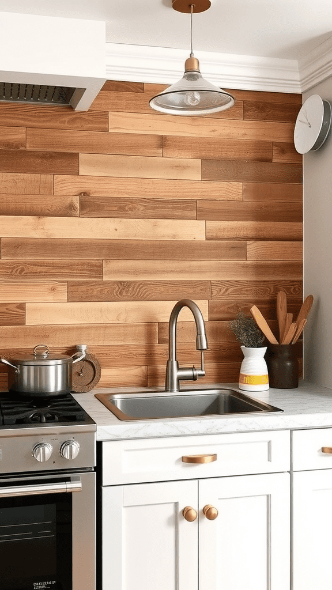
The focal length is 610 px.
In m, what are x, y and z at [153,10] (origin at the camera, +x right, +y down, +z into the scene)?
(-0.04, -1.02, 2.20)

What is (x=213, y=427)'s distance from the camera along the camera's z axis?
203cm

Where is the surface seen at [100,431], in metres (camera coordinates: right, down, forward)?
(-0.21, 0.43, 1.93)

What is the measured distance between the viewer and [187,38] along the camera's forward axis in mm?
2445

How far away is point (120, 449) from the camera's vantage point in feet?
6.43

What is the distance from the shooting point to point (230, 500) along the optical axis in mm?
2059

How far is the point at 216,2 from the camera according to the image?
2117 mm

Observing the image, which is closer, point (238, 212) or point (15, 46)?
point (15, 46)

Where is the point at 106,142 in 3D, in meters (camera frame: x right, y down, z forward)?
(-0.25, -0.65, 2.59)

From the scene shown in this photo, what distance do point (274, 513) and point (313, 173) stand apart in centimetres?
147

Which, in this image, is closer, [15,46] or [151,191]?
[15,46]

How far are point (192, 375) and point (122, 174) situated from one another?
90 cm

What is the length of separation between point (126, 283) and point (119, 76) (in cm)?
87

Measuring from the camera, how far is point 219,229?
2.72 metres

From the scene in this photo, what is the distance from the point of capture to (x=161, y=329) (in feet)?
8.70

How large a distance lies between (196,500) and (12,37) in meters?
1.72

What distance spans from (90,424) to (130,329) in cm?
76

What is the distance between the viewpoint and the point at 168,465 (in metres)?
2.01

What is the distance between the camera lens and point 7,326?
97.6 inches

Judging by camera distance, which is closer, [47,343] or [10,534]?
[10,534]

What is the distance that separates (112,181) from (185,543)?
1.46 meters
